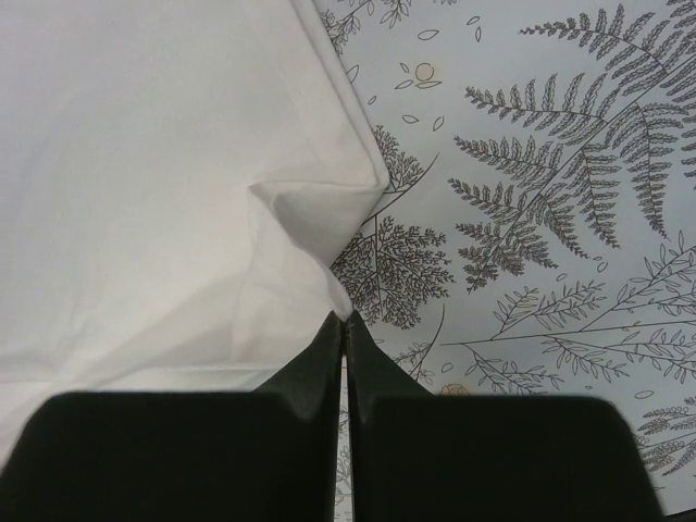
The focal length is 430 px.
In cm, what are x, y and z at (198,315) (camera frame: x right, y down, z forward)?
(-8.7, 2.9, 24.8)

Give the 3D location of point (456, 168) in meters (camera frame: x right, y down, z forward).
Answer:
(0.047, -0.043, 0.186)

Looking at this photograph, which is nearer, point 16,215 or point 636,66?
point 636,66

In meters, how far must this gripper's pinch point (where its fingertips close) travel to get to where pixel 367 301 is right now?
0.07

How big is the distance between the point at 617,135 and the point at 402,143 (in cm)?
8.5

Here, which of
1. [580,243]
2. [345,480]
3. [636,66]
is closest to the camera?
[345,480]

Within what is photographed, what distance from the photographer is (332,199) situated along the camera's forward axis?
0.658 ft

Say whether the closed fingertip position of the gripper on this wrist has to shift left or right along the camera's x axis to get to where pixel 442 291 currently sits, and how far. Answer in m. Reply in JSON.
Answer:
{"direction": "right", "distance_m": 0.047}

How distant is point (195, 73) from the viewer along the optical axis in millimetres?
199

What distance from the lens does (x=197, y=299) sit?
244mm

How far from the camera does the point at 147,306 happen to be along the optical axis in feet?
0.83

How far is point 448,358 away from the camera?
0.22 meters

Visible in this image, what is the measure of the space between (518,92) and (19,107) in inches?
9.98

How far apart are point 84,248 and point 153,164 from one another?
0.07 meters

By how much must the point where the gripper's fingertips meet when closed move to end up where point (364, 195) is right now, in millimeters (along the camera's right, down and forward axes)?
(9, -52, 48)

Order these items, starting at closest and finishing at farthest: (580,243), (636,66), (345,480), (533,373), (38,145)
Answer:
(345,480), (636,66), (580,243), (533,373), (38,145)

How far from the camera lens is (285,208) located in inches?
8.19

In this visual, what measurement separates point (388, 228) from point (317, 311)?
0.177 feet

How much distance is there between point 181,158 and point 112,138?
40 mm

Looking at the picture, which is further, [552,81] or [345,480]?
[552,81]

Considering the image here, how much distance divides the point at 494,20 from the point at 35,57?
223 millimetres

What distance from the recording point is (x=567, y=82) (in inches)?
6.53

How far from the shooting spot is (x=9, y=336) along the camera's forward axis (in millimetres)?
292

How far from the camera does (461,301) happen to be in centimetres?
20.6

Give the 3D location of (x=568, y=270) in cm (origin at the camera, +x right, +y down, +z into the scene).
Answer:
(9.8, 0.2, 18.9)

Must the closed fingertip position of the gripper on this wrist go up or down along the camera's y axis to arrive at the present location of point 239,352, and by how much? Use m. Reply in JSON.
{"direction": "down", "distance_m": 0.032}

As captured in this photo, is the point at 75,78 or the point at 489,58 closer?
the point at 489,58
